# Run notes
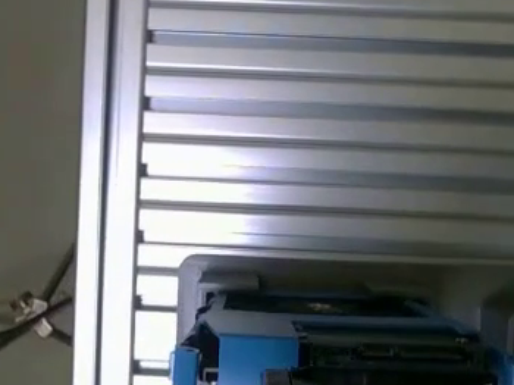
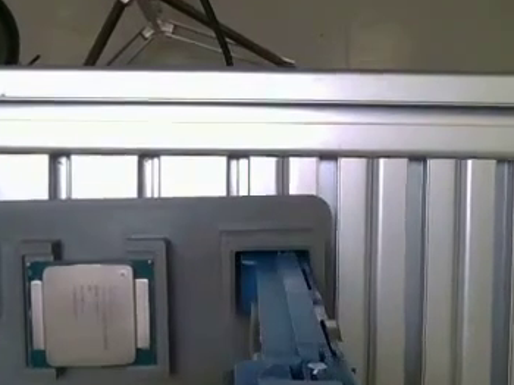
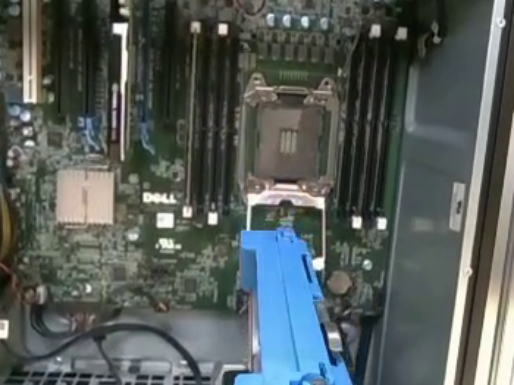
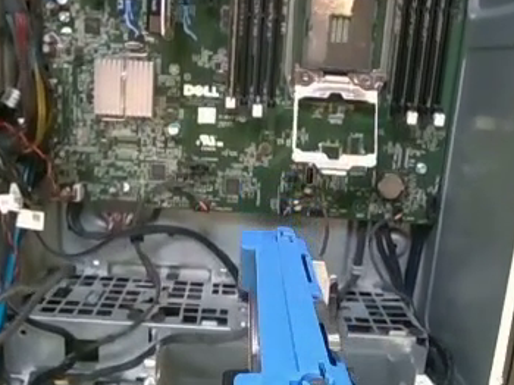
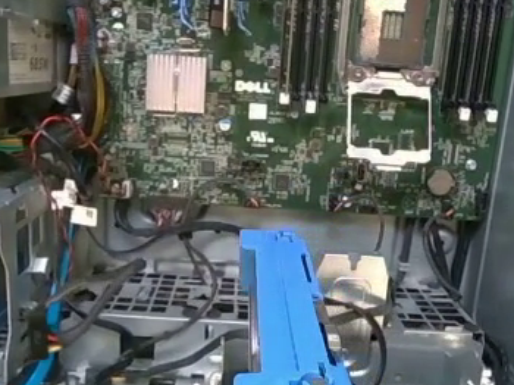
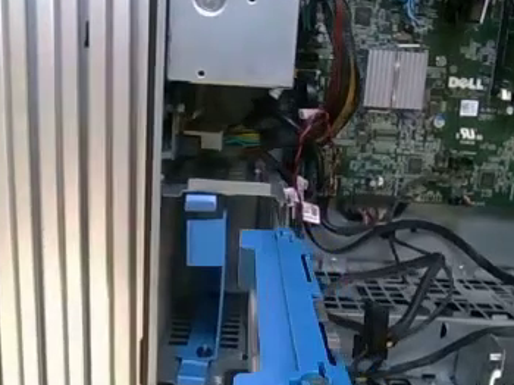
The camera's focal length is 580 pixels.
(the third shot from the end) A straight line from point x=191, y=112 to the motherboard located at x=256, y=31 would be 0.078 metres long.
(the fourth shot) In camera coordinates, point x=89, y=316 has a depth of 0.409 metres.
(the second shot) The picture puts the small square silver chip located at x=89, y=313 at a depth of 0.228 metres.
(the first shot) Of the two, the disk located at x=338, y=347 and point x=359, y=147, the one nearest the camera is the disk located at x=338, y=347.
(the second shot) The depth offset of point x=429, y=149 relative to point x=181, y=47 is -0.719 metres.
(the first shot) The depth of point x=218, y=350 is 0.200 metres.
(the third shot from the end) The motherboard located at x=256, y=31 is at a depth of 0.439 metres.
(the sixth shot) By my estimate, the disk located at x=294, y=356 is 0.133 metres from the camera.
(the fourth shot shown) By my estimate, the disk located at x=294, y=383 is 0.121 metres from the camera.
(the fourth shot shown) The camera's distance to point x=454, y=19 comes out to 0.444 metres.
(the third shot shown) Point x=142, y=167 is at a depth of 0.466 metres.
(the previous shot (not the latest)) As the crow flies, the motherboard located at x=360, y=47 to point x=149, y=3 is 0.161 metres.
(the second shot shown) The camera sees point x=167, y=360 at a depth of 0.231 metres.
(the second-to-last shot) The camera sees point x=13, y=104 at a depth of 0.432 metres.
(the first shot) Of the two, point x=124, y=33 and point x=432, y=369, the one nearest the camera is point x=432, y=369.
